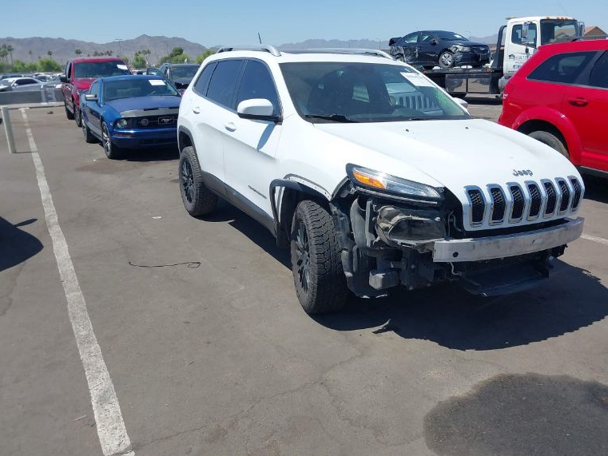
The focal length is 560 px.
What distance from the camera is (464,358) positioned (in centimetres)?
367

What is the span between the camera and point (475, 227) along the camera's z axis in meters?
3.44

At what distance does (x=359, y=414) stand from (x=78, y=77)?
613 inches

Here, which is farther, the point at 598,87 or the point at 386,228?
the point at 598,87

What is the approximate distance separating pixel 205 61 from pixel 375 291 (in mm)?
4035

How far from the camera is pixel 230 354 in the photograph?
12.5 ft

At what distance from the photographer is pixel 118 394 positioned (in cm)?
342

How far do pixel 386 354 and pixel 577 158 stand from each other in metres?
4.63

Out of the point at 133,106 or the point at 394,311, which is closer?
the point at 394,311

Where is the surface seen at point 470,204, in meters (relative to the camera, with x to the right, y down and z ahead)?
(1.01, -0.15, 3.38)

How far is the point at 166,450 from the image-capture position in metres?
2.93

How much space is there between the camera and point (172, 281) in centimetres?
507

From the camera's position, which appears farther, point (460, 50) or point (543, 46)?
point (460, 50)

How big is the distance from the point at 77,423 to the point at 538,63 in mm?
7075

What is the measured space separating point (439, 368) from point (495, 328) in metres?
0.72

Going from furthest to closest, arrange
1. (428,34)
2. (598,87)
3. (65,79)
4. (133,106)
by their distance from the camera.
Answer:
(428,34), (65,79), (133,106), (598,87)

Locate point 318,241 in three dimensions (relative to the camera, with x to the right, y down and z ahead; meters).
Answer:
(0.10, 0.09, 3.87)

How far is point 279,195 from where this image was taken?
4459 mm

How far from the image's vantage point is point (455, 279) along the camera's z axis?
3622 millimetres

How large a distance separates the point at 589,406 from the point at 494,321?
3.47 ft

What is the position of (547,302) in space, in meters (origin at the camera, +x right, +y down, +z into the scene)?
(1.93, 0.59, 4.42)

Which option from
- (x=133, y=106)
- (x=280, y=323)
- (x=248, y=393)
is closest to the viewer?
(x=248, y=393)

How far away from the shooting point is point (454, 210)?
346 centimetres
